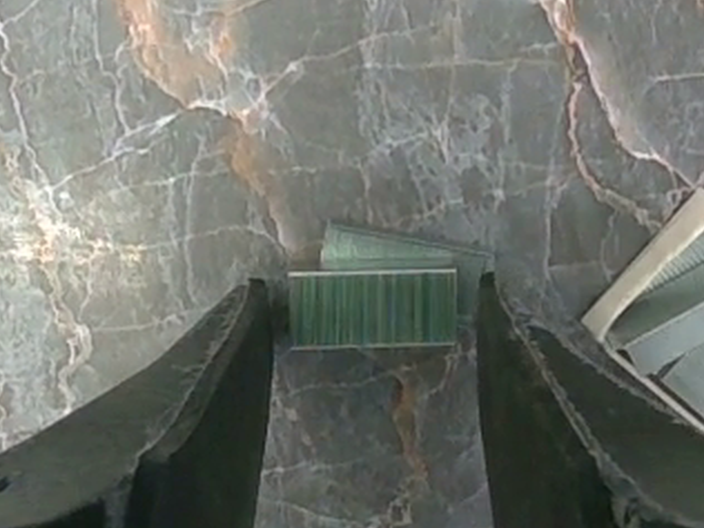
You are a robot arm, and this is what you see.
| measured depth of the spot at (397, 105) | 6 in. |
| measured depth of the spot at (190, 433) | 4 in. |
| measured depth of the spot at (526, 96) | 6 in. |
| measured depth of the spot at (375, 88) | 6 in. |
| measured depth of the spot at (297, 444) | 6 in. |
